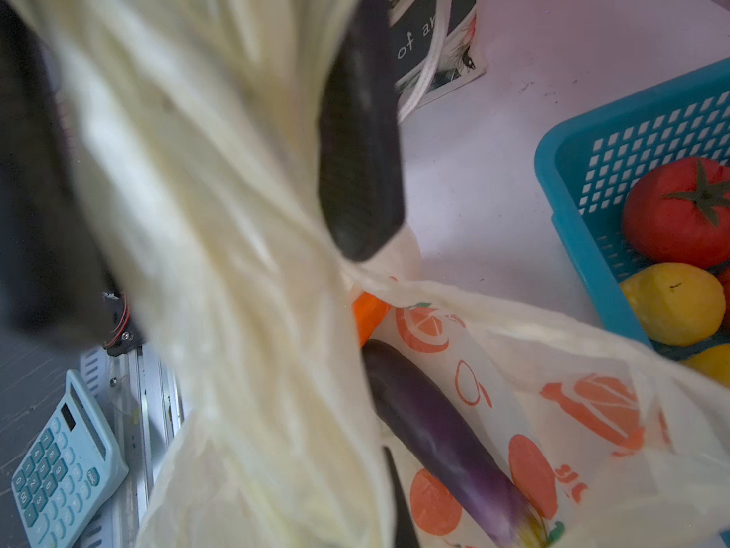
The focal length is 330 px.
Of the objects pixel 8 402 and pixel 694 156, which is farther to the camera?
pixel 8 402

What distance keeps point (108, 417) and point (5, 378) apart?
197 mm

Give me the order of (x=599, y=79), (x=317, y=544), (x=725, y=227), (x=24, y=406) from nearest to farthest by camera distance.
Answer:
(x=317, y=544), (x=725, y=227), (x=599, y=79), (x=24, y=406)

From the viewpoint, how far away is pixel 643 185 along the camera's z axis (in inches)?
10.09

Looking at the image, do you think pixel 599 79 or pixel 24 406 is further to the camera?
pixel 24 406

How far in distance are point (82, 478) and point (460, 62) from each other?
582 mm

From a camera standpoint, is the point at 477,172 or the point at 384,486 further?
the point at 477,172

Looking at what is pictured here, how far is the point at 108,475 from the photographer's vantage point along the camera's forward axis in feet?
1.065

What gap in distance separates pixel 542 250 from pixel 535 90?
192mm

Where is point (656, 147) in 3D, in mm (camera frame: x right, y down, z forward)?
(227, -92, 254)

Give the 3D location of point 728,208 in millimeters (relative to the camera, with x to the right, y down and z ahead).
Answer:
(252, -42, 225)

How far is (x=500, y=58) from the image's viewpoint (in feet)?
1.356

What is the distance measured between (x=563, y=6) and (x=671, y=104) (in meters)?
0.279

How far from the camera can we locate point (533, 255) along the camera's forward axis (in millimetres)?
315

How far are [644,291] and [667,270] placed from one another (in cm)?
2.0

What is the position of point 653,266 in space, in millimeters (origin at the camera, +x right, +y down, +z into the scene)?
(216, -5, 244)

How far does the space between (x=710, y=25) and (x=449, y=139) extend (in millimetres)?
291

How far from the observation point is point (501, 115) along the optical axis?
38.3 cm

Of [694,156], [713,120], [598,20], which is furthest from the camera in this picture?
[598,20]

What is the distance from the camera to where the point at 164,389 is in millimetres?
378

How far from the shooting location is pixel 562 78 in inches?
14.84

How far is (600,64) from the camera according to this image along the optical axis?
0.370 metres

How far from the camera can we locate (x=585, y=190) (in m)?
0.275
